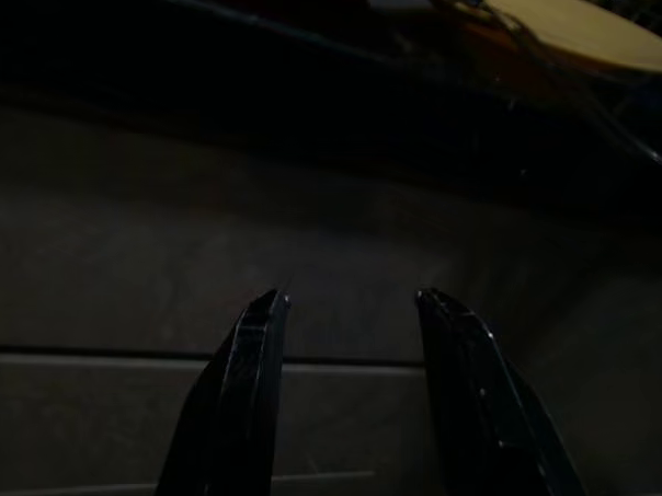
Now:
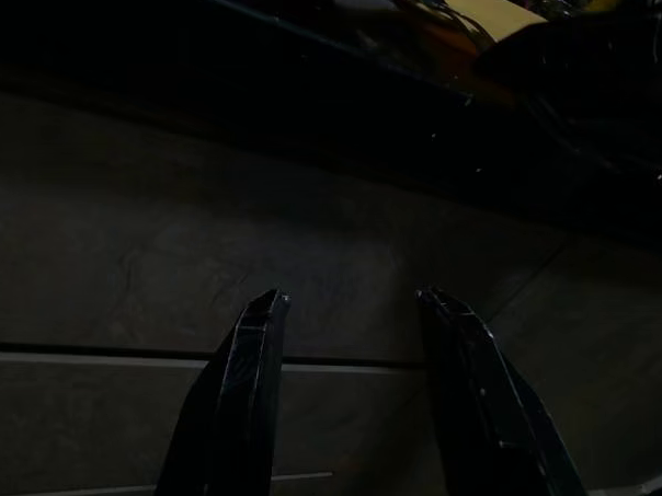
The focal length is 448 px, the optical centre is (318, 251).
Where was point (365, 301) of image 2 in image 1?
[407, 303]
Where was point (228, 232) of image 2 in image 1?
[271, 240]
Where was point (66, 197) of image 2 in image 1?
[117, 211]
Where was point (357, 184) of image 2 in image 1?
[398, 189]
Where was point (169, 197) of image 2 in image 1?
[213, 208]
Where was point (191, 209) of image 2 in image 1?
[234, 219]
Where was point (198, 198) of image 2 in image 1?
[242, 208]
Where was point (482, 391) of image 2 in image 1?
on the gripper
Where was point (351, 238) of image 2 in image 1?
[392, 241]
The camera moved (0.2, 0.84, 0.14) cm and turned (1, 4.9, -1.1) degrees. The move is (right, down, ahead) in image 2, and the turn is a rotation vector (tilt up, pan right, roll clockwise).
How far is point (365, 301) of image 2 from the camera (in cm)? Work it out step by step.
In image 1: (407, 303)
Lens distortion: small
Corrected for the turn = (407, 303) rotated by (-1, -4.9, 1.1) degrees = (367, 312)
Shift in y = 312 - 301 = 11 px
Pixels from centre = 312 - 251 = 61 px
Depth = (focal length · move down - pixels from centre · move ahead) / shift = (448 · 0.84 - 61 · 0.14) / 11 = (376.32 - 8.54) / 11 = 367.78 / 11 = 33.4 cm
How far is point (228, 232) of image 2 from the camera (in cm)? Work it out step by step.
In image 1: (271, 240)
Lens distortion: small
Corrected for the turn = (271, 240) rotated by (-1, -4.9, 1.1) degrees = (232, 246)
Shift in y = 246 - 232 = 14 px
Pixels from centre = 246 - 251 = -5 px
Depth = (focal length · move down - pixels from centre · move ahead) / shift = (448 · 0.84 - (-5) · 0.14) / 14 = (376.32 - (-0.7)) / 14 = 377.02 / 14 = 26.9 cm
